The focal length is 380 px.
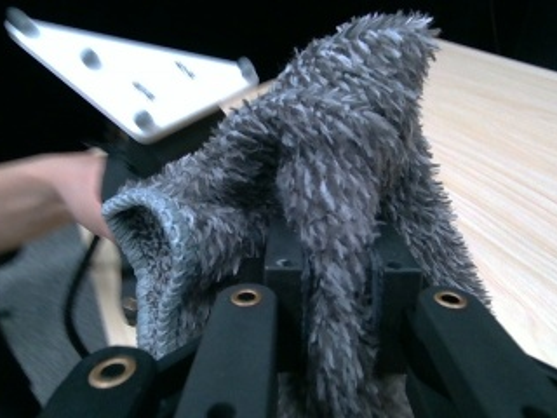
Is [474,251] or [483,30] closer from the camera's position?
[474,251]

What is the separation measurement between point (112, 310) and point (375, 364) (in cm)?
27.6

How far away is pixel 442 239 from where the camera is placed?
0.313 ft

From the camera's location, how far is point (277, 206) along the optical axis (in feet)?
0.295

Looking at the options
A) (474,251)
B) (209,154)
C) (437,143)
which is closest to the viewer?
(209,154)

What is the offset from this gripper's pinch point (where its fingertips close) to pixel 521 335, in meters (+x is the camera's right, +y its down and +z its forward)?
(0.144, 0.075, 0.125)

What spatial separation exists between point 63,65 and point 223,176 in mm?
104

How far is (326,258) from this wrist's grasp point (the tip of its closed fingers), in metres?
0.036

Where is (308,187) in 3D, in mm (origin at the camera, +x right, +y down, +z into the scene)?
(6, -5, 79)

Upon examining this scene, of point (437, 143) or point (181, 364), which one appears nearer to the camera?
point (181, 364)

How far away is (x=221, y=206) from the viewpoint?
8.8cm

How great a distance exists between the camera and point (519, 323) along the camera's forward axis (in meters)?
0.243

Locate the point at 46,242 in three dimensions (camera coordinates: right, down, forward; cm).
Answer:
(-88.9, 13.0, 146.5)

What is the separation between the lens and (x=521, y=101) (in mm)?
445

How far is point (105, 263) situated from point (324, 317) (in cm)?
31.5

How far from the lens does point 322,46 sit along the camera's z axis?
86 millimetres

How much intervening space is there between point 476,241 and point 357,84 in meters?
0.266

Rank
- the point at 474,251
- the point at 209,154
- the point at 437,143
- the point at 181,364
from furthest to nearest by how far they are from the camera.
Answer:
the point at 437,143
the point at 474,251
the point at 209,154
the point at 181,364

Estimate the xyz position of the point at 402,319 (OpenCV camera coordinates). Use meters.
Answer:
(0.024, 0.021, 0.072)

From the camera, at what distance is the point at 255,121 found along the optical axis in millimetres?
85

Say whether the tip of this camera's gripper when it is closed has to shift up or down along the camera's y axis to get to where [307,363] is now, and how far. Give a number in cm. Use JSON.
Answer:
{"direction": "down", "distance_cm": 2.4}

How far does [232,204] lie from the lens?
0.089 meters

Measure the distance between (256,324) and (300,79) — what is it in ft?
0.177

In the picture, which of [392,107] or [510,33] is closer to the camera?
[392,107]

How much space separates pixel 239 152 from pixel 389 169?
3.4 centimetres

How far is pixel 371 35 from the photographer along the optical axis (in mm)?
82

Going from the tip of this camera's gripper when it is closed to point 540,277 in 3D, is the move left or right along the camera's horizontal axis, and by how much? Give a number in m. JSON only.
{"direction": "right", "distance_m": 0.177}
